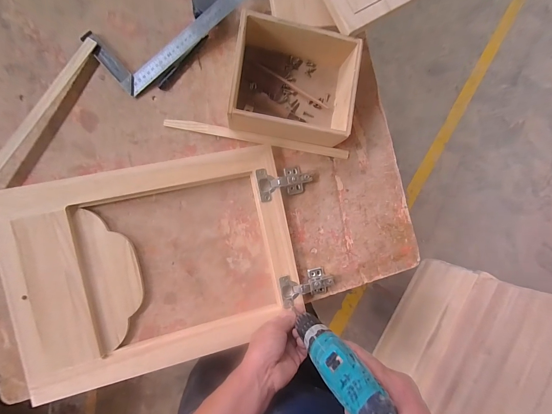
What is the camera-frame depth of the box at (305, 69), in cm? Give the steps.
Edges: (233, 67), (357, 88)
Physical size across the view ≈ 22.6 cm
Apparent size = √((357 − 233)² + (88 − 67)²) = 126 px
Focal length ≈ 260 px
Depth = focal length × physical size ÷ apparent size = 260 × 22.6 ÷ 126 = 46.6 cm
